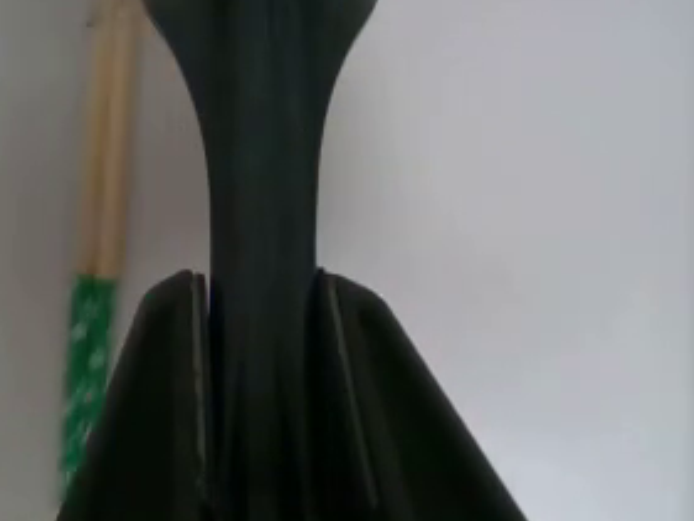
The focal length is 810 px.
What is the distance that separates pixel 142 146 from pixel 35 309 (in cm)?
6.6

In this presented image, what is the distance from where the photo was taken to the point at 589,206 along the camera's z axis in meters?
0.29

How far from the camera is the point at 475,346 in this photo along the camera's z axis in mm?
283

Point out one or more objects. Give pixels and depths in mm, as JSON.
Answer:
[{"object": "chopsticks", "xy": [95, 250], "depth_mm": 263}]

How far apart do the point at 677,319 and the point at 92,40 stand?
21.2 cm

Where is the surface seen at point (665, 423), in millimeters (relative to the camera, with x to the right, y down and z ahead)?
(104, 55, 288)

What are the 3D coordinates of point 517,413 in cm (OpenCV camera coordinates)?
(5.6, 5.2, 28.4)

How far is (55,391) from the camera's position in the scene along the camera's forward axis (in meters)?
0.26

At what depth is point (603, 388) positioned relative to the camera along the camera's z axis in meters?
0.29

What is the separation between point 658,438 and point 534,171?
3.87 inches

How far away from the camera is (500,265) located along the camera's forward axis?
0.28 m

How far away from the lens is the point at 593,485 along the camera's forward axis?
0.29m

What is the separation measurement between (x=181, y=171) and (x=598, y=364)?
15.4 cm

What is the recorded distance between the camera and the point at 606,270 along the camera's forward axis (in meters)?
0.29

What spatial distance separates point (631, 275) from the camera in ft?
0.94
